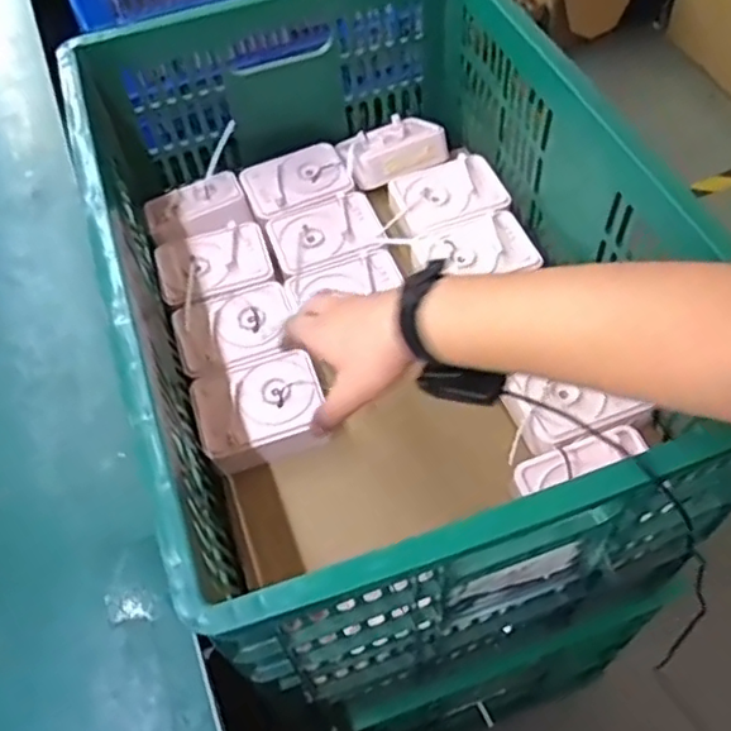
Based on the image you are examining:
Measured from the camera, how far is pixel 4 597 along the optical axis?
54.6cm

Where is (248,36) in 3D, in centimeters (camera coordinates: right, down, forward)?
(-13.4, -37.7, 84.8)

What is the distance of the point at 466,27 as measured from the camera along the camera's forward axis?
0.86m

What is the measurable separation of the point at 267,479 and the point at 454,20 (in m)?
0.58

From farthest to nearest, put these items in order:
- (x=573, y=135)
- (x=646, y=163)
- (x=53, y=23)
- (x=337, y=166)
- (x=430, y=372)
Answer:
(x=53, y=23) > (x=337, y=166) > (x=573, y=135) > (x=646, y=163) > (x=430, y=372)

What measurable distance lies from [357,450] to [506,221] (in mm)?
309

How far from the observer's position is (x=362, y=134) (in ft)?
3.04

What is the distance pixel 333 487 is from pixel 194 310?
0.24 meters

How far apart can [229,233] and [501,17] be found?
37.3 cm

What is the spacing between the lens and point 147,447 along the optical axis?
1.696 ft

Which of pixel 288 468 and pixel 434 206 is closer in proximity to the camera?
pixel 288 468

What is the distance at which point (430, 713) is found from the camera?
88.2cm

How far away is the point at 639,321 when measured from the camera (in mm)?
414

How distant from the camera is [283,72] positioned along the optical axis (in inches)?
34.95

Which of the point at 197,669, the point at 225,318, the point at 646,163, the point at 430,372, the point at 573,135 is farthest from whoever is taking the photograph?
the point at 225,318

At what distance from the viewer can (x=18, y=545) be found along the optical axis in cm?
57.6

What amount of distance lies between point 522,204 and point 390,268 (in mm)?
187

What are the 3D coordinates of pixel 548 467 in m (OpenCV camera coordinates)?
(0.163, 0.091, 0.663)

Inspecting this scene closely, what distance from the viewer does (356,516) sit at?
2.427 feet

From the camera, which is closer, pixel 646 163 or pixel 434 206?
pixel 646 163

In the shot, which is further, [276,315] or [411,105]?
[411,105]

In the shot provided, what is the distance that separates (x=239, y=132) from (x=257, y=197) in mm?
92

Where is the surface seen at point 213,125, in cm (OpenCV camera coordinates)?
(-18.5, -29.1, 90.1)
